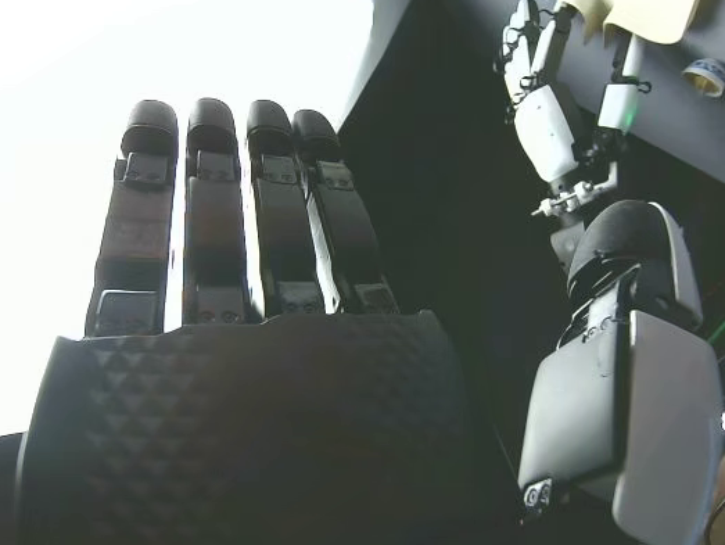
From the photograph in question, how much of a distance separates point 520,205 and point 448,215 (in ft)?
0.42

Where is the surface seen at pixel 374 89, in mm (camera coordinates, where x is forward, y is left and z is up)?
(639, -18, 260)

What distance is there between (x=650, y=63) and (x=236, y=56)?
46.2cm

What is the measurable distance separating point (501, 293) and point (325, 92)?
0.42 m

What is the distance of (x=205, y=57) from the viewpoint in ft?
1.58

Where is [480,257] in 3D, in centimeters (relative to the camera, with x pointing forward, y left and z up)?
(74.2, -19.8, 2.5)

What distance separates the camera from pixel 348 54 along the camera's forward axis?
587mm

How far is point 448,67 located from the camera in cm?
71.1

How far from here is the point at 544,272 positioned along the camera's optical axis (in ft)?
2.44

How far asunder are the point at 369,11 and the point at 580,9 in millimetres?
267

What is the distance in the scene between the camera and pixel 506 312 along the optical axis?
735 mm

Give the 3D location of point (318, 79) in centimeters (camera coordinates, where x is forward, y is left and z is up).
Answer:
(57.7, 5.7, 24.7)

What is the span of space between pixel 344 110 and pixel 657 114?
0.43 meters

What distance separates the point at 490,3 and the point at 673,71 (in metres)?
0.24

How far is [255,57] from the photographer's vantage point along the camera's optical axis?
51.6 centimetres

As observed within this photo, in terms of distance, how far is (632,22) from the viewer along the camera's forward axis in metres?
0.41

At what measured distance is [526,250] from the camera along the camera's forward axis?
2.449ft

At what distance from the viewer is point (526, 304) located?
2.414 ft
